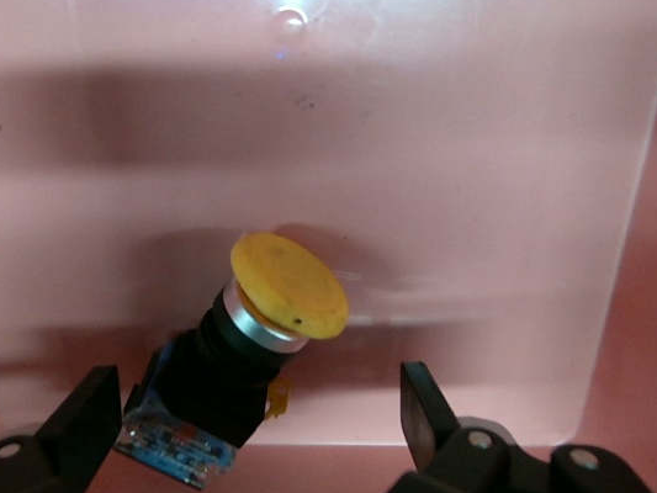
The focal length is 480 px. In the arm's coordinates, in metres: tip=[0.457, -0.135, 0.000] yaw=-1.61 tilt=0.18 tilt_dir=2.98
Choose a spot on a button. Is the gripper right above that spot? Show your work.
Button: pixel (247, 354)
Where the gripper would land: (261, 375)
Error right in the image: about -0.001 m
Error up in the image: about 0.024 m
Image right, in the arm's axes = (cos(yaw), sin(yaw)) = (cos(-1.61), sin(-1.61)) = (-0.039, -0.999)
Image up, in the arm's axes = (-sin(yaw), cos(yaw)) = (0.999, -0.039)
Move = error right * image right + error up * image up = -0.001 * (-0.039, -0.999) + 0.024 * (0.999, -0.039) = (0.024, 0.000) m
Goal = tip + move = (0.457, -0.135) + (0.024, 0.000) = (0.481, -0.135) m
Distance to move = sqrt(0.024^2 + 0.000^2) = 0.024 m
Lined up (within 0.02 m)? 0.024 >= 0.02, so no
